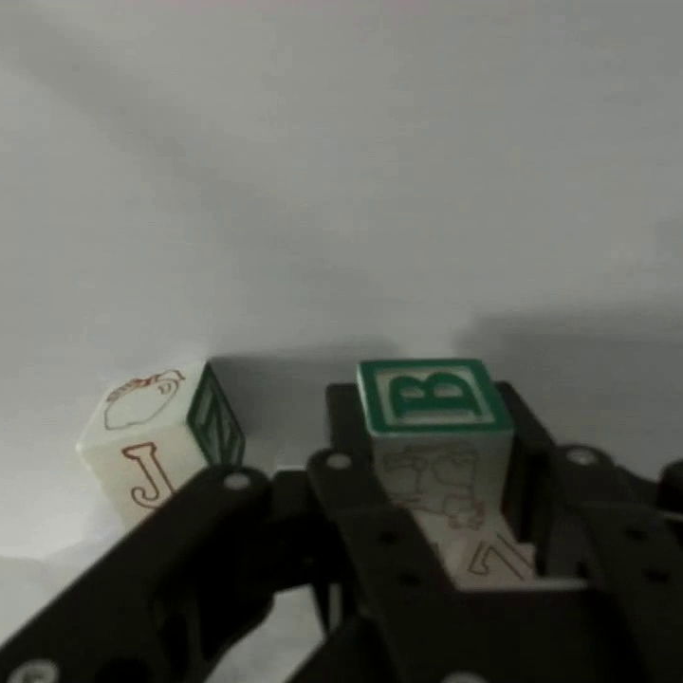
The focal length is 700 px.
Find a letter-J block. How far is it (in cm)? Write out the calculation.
Location: (163, 430)
Edges: (94, 473), (224, 396)
Apparent size = √((224 − 94)² + (473 − 396)²) = 151 px
Real size ≈ 3.9 cm
Distance from the camera = focal length × real size / apparent size = 700 × 3.9 / 151 = 18.1 cm
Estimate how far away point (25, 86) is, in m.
0.16
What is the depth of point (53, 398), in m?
0.20
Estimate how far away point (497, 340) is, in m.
0.18
